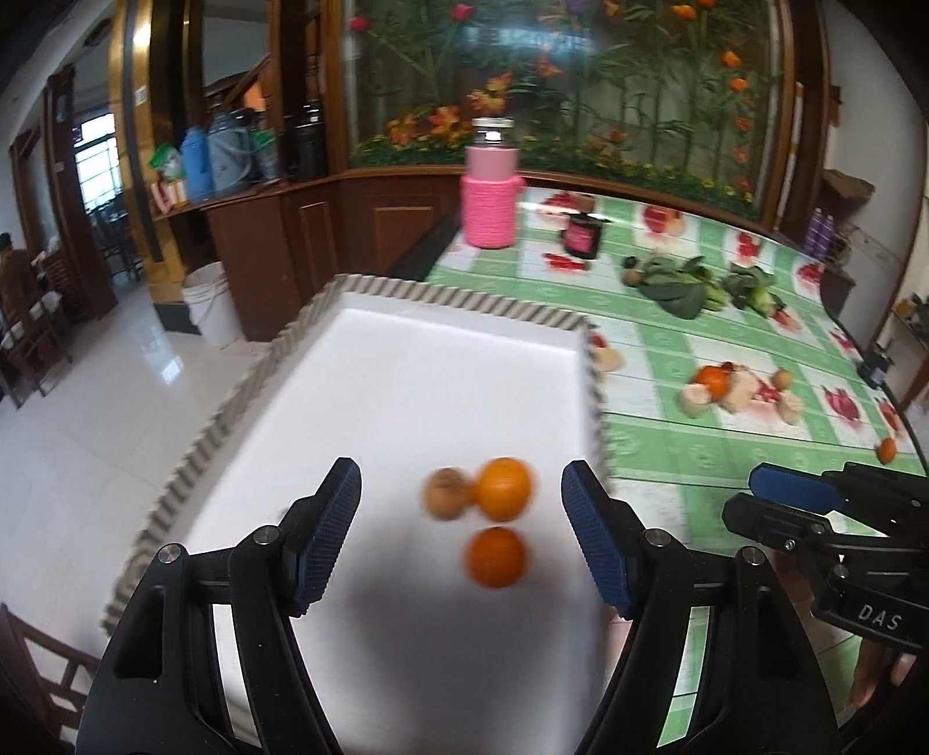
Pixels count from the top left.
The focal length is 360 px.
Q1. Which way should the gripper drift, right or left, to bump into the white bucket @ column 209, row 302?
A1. Left.

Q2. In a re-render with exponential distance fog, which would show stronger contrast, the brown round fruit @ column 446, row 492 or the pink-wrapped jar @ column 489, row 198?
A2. The brown round fruit.

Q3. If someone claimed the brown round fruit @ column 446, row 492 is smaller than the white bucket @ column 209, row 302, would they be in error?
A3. No.

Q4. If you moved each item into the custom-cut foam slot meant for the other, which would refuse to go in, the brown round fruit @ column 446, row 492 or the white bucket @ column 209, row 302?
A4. The white bucket.

